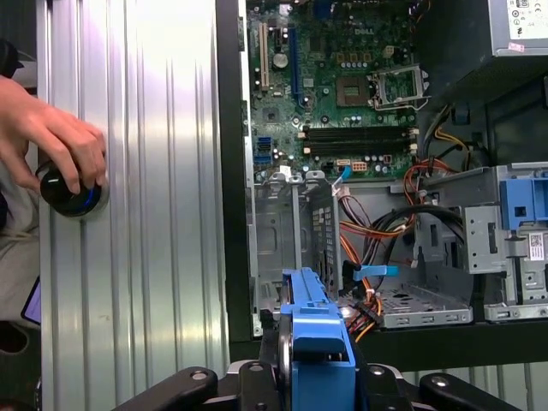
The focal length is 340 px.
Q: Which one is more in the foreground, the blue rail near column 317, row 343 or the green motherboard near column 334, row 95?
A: The blue rail is closest.
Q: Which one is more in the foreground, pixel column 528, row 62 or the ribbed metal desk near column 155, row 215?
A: Pixel column 528, row 62 is closest.
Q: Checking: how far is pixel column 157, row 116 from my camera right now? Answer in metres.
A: Looks like 0.459 m.
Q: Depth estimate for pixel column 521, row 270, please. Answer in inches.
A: Depth: 12.1 in.
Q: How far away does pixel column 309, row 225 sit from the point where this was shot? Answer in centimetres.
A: Maybe 45.4 cm.
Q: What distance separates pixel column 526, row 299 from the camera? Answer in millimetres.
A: Looks like 307 mm.
